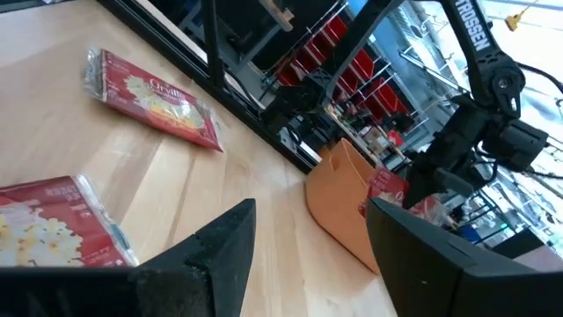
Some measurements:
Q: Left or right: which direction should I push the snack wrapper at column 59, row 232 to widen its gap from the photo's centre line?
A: left
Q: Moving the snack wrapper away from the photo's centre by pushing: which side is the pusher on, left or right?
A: right
